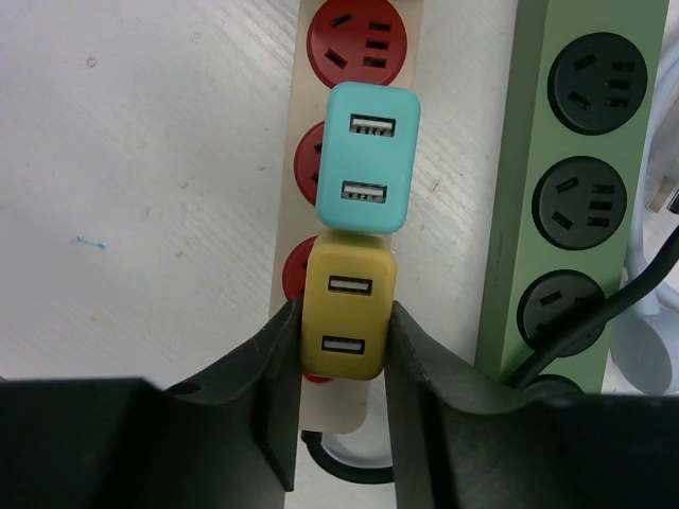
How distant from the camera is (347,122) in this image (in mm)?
113

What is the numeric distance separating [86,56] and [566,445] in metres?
0.222

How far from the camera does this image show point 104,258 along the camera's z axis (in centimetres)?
19.3

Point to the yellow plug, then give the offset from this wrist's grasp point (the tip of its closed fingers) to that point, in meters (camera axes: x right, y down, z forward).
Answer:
(346,308), offset (0.001, -0.004, -0.027)

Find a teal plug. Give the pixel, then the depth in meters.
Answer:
[368, 159], 0.115 meters

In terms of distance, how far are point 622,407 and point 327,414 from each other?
6.08 inches

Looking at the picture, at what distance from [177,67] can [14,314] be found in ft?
0.459

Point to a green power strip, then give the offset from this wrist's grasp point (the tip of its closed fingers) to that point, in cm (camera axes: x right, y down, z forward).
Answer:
(568,180), offset (8.7, -4.9, 1.2)

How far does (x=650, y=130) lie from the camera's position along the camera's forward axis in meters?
0.176

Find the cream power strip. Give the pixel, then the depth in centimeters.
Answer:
[355, 42], 15.1 centimeters

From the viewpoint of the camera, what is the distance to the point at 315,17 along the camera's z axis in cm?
15.0

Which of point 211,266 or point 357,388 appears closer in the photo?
point 357,388

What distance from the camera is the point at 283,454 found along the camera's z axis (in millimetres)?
93

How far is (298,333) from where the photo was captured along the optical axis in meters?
0.122

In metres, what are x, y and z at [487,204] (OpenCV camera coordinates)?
(0.064, -0.026, 0.191)

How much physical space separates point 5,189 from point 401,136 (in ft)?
0.608

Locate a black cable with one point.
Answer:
[579, 319]

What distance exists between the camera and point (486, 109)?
0.606 feet

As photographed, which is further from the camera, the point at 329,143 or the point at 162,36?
the point at 162,36

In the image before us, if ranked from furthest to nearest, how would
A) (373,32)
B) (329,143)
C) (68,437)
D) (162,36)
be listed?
(162,36) → (373,32) → (329,143) → (68,437)

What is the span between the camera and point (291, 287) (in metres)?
0.164

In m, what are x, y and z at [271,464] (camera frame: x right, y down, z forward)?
(-0.014, 0.037, 0.076)
